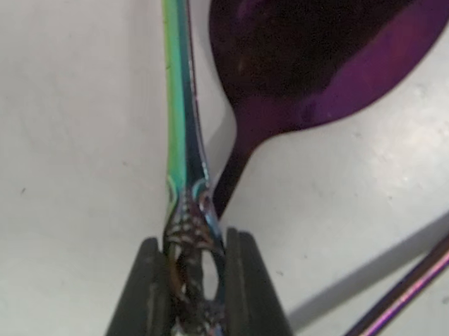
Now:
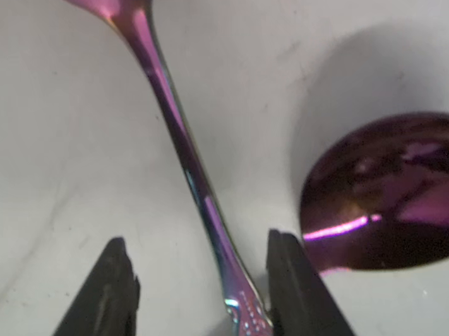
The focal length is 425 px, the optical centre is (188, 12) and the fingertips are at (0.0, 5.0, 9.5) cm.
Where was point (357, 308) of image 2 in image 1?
[286, 172]
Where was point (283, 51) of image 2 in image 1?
out of view
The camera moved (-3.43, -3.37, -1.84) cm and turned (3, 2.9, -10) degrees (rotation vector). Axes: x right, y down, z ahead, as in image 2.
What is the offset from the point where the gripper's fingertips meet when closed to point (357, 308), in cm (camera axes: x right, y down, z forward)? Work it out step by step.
Same point in image 1: (286, 172)
Lens distortion: small
With the camera's turn undone = (286, 172) rotated by (-3, -2.9, 10) degrees = (234, 209)
Shift in x = 234 − 357 = -123 px
Pixels from centre = 234 − 188 = 46 px
Depth = (focal length × move right − pixels from centre × move ahead) / shift = (425 × (-3.43) − 46 × (-1.84)) / (-123) = (-1457.75 − (-84.64)) / (-123) = -1373.11 / (-123) = 11.2 cm
Right of the camera ≈ 4.4 cm
Down from the camera ≈ 7.3 cm
Offset = (right, down, depth) − fingertips = (4.4, 7.3, 11.2) − (0.0, 5.0, 9.5) = (4.4, 2.3, 1.7) cm
Between the fingers? no
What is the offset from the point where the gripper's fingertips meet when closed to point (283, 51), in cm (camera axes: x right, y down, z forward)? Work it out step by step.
Same point in image 1: out of view, so can't triangulate
Estimated depth ≈ 10.3 cm
Right of the camera = (x − centre x) × depth / focal length = (283 − 188) × 10.3 / 425 = 2.3 cm
Down from the camera = (y − centre y) × depth / focal length = (51 − 12) × 10.3 / 425 = 0.9 cm
Offset = (right, down, depth) − fingertips = (2.3, 0.9, 10.3) − (0.0, 5.0, 9.5) = (2.3, -4.1, 0.8) cm
Between the fingers? no
